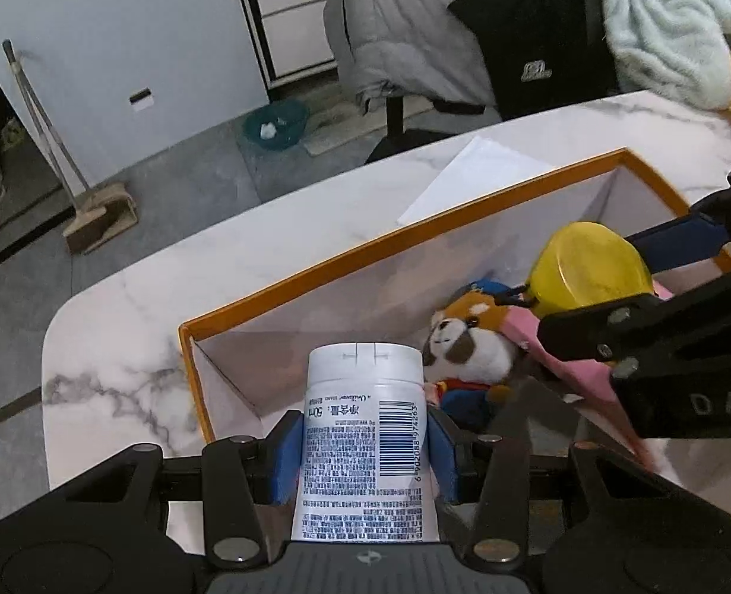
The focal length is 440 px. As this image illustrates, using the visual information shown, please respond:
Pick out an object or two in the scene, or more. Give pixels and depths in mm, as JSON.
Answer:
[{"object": "plush red panda", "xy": [467, 345], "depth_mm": 224}, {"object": "orange box", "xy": [398, 238], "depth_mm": 207}, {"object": "barcode label", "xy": [400, 439], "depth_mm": 125}, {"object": "white marble table", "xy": [131, 333], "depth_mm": 320}]

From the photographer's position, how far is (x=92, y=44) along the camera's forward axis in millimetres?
1035

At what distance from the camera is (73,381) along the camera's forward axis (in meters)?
0.30

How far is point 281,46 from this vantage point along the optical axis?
4.559ft

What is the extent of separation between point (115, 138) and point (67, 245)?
1.339 ft

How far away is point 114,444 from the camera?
0.27 m

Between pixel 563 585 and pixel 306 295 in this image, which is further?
pixel 306 295

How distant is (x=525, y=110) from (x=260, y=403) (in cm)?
64.1

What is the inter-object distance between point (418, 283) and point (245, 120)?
144.6 cm

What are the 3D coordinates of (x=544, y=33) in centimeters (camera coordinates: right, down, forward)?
(27.1, -40.7, 55.5)

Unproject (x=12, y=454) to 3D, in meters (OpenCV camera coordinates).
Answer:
(-1.058, 0.452, 0.956)

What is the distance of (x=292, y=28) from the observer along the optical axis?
53.14 inches

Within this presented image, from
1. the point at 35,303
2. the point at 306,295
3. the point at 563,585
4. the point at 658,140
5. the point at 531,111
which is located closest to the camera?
the point at 563,585

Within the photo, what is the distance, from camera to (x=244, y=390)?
247 mm

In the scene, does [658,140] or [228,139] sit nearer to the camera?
[658,140]

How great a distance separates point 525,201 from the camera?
8.96 inches

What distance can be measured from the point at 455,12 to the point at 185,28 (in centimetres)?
102.2

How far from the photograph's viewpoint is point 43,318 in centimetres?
120.6
